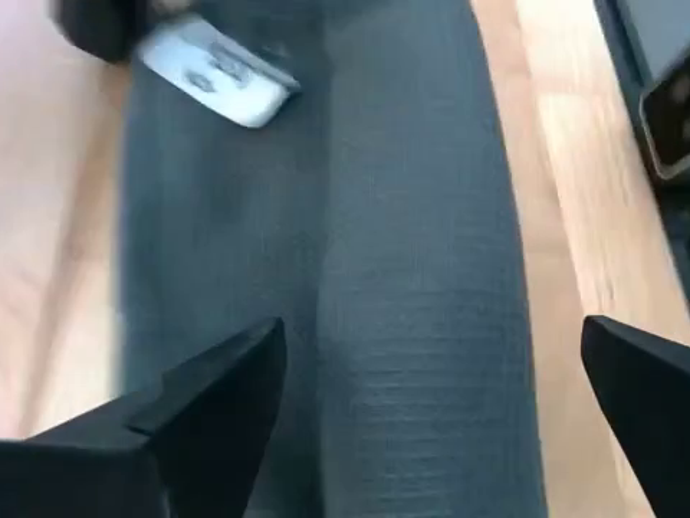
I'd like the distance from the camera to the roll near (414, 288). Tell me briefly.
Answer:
Depth: 5.0 inches.
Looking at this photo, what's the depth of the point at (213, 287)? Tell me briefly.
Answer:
That's 6.4 inches.
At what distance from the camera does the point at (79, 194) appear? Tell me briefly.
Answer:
The camera is 7.1 inches from the point at (79, 194).
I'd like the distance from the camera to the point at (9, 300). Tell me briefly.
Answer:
The depth is 6.5 inches.
